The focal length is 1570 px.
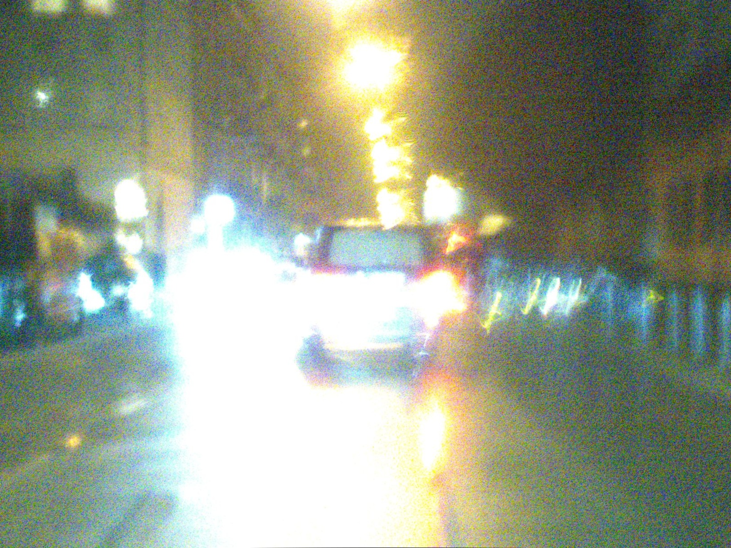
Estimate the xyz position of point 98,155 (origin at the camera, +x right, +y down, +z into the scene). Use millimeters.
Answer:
(-8586, -3811, 50491)

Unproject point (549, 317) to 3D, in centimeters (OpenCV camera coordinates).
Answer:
(396, 92, 3364)

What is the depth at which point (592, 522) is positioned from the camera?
29.4 ft

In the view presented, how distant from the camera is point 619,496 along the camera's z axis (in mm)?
9953

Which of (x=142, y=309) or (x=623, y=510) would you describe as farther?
(x=142, y=309)

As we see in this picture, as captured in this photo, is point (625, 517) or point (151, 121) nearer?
point (625, 517)

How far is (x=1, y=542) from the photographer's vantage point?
320 inches

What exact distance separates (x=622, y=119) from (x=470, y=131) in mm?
10141

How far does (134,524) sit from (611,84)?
1472 inches

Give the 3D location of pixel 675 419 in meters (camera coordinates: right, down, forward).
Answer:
(2.90, 1.35, 14.59)

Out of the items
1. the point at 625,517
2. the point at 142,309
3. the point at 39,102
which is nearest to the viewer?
the point at 625,517

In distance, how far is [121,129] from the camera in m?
51.1

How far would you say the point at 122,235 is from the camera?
172 ft

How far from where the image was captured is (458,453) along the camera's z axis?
39.9ft

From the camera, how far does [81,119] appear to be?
5055 cm

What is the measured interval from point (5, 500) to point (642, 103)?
1486 inches

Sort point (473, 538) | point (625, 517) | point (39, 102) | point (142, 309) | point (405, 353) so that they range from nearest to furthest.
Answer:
point (473, 538), point (625, 517), point (405, 353), point (142, 309), point (39, 102)

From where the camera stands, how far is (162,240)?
193 feet

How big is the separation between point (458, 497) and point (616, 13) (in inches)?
1473

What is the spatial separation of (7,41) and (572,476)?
143 feet

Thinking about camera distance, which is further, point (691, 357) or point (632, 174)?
point (632, 174)

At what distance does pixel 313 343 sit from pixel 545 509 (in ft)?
40.8

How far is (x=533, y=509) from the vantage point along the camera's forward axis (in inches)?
369
